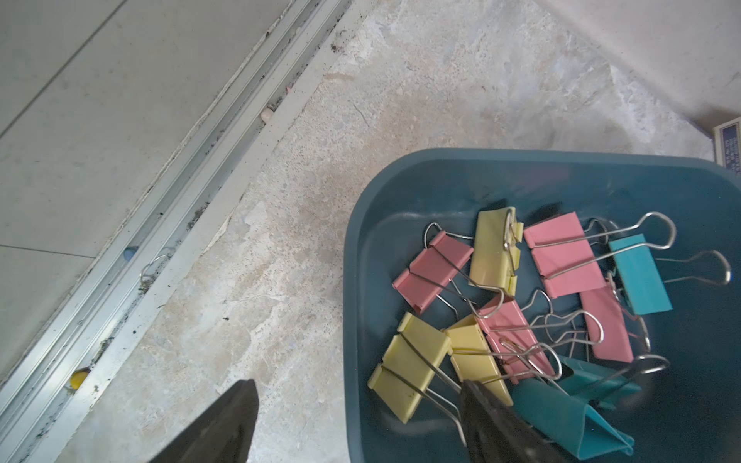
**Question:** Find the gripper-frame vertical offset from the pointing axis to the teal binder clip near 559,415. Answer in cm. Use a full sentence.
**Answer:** The TCP, moving up or down in the tool frame to center on the teal binder clip near 559,415, needs to go 5.6 centimetres down.

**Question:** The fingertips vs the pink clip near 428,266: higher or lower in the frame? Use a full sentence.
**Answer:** The fingertips are lower in the frame.

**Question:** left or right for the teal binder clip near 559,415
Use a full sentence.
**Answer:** For alignment with the teal binder clip near 559,415, the direction of travel is right.

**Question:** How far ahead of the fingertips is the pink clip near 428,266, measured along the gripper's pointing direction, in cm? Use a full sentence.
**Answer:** In the gripper's forward direction, the gap from the tips to the pink clip near 428,266 measures 8.3 centimetres.

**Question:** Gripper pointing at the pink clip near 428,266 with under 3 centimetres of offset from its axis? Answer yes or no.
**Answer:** No

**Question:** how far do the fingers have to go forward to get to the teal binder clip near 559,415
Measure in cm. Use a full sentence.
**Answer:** For the fingertips to be even with the teal binder clip near 559,415, the arm must advance 2.1 centimetres.

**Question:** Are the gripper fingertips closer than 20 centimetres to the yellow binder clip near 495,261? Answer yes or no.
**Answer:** Yes

